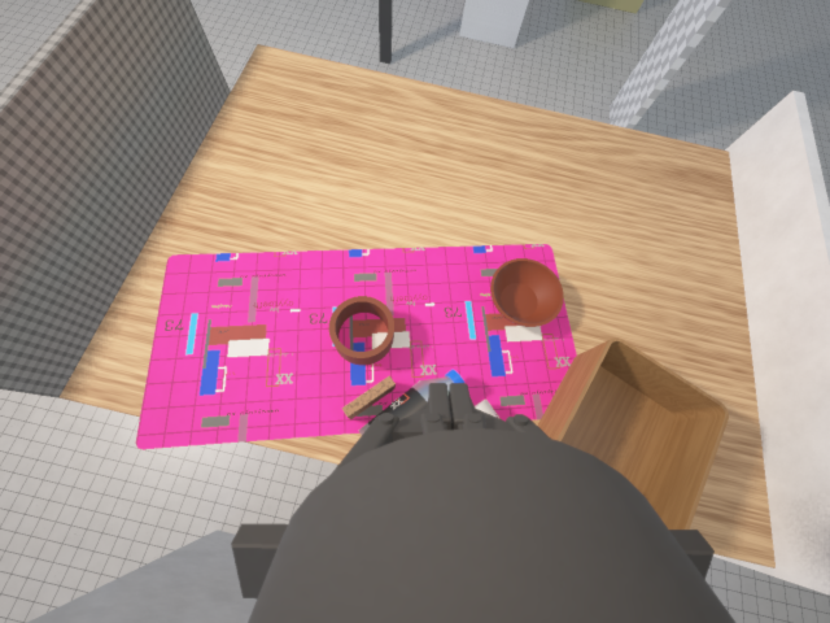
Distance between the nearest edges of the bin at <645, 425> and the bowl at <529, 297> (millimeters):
66 millimetres
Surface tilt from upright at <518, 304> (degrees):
90°
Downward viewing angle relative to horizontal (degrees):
69°
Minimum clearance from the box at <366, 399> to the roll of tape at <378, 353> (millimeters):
35 millimetres
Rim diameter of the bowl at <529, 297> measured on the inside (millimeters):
107 millimetres
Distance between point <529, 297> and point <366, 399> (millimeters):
316 millimetres
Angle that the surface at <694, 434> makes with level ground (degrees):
90°
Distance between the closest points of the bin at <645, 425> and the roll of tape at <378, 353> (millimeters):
243 millimetres
